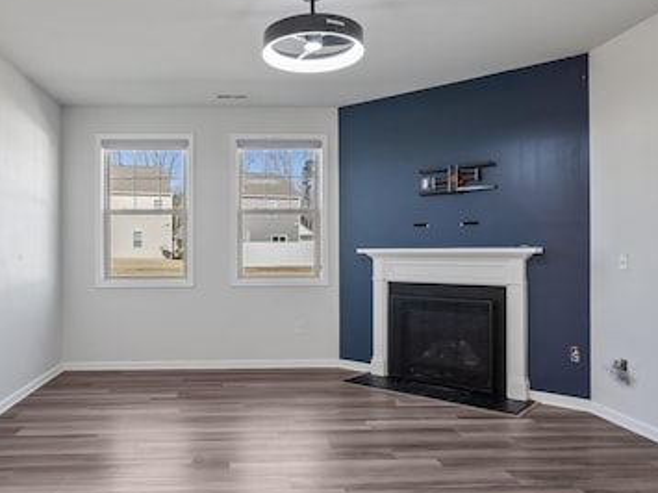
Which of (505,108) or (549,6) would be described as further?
(505,108)

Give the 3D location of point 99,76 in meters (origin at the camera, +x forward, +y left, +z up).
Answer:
(3.89, 1.91, 1.40)

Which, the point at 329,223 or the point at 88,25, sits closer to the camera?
the point at 88,25

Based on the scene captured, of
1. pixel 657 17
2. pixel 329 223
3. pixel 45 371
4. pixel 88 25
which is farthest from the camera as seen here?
pixel 329 223

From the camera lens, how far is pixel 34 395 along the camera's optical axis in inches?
150

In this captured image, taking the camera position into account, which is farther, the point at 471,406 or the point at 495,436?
the point at 471,406

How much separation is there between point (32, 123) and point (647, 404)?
16.3ft

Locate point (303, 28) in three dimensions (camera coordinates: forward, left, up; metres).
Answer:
(2.49, 0.15, 1.07)

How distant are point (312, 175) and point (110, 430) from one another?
3.13 metres

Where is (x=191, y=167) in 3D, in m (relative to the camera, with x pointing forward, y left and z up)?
(4.90, 1.41, 0.79)

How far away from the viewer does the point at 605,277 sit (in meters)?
3.96

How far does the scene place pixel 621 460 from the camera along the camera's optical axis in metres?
3.13

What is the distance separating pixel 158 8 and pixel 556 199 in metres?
3.23

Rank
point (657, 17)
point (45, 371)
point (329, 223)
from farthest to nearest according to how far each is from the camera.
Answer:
point (329, 223), point (45, 371), point (657, 17)

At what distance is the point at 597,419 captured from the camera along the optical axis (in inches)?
153

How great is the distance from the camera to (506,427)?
359 centimetres

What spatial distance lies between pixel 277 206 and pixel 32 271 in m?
2.40

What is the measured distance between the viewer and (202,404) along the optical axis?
147 inches

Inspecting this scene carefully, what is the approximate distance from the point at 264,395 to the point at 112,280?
199 centimetres

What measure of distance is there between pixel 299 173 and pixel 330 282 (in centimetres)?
117

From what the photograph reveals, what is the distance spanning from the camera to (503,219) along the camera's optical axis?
4.45 metres

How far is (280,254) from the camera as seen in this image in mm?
5157

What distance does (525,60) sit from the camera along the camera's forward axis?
4.18 meters
